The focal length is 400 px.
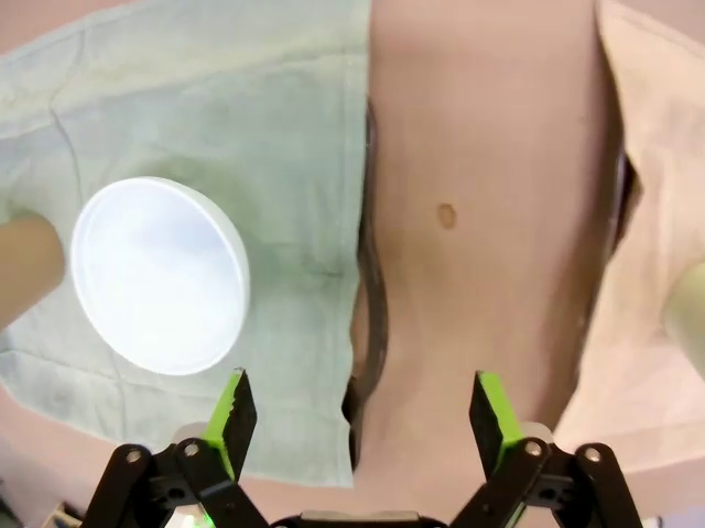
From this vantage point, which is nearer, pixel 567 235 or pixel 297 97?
pixel 297 97

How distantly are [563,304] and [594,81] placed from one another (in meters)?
0.14

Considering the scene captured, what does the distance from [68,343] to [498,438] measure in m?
0.35

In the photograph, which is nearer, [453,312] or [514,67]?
[514,67]

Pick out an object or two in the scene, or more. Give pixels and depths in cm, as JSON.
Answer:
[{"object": "white bowl", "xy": [160, 275], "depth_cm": 19.4}]

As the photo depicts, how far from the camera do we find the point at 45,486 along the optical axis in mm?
439

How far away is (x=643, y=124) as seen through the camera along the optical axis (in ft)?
0.54

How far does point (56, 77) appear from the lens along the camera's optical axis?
8.20 inches

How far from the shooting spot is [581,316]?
23.8 cm

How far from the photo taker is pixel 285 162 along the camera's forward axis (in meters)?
0.21

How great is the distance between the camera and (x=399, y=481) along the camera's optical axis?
1.027 ft

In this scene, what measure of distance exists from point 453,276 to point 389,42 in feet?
0.46

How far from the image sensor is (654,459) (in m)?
0.25

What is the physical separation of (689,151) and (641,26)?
81mm

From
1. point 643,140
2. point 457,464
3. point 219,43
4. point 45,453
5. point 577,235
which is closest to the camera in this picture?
point 643,140

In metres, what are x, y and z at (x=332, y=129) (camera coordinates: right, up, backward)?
(-0.011, 0.071, -0.190)

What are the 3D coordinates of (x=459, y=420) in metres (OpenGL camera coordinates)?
(0.080, -0.112, -0.280)

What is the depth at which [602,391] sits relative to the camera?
0.805 ft
